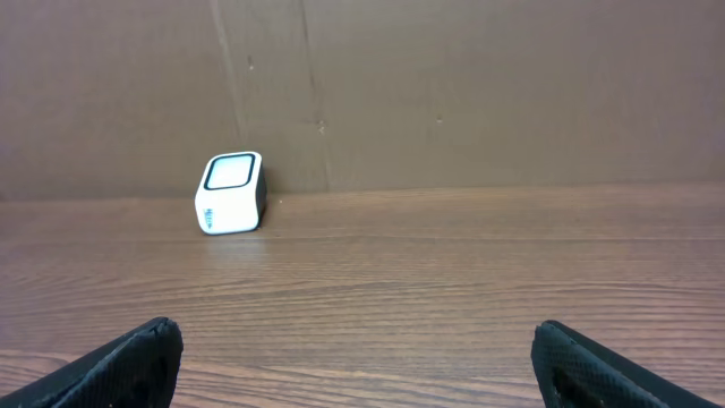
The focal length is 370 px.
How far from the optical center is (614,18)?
0.473m

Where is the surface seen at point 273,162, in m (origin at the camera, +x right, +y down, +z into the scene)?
(-0.151, -0.070, 0.647)

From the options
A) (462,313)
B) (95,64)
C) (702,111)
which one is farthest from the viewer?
(95,64)

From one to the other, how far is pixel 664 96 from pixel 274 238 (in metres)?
0.574

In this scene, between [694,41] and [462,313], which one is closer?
[462,313]

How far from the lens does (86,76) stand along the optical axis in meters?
0.642

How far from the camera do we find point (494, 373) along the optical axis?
11.34 inches

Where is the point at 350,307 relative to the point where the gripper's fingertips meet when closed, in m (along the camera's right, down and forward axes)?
(-0.009, 0.072, 0.280)

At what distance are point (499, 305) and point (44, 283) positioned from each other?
21.92 inches

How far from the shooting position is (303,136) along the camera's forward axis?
0.617 metres

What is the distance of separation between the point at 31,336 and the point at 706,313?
655 mm

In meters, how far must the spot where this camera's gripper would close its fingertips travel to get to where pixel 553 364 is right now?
0.047

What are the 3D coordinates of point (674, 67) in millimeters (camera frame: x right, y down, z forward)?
(420, -180, 485)

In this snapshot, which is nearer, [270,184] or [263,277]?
[263,277]

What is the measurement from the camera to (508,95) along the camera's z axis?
0.535 meters

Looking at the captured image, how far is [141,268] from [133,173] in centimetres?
31.0

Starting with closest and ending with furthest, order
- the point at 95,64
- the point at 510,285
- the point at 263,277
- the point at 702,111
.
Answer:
1. the point at 510,285
2. the point at 263,277
3. the point at 702,111
4. the point at 95,64

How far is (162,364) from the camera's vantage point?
0.285 ft

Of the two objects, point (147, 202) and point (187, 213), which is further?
point (147, 202)

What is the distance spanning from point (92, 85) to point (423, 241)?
63.9 cm

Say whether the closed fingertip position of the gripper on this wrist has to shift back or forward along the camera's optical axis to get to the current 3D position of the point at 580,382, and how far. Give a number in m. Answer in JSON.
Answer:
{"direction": "back", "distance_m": 0.020}

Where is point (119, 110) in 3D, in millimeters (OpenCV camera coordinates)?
(-433, -166, 659)

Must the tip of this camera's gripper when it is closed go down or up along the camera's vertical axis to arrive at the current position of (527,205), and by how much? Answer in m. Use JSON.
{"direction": "up", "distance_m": 0.030}

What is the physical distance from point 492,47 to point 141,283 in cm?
55.9

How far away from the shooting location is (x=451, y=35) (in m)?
0.515

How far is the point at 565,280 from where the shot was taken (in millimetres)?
377

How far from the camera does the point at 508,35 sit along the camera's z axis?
0.503 metres
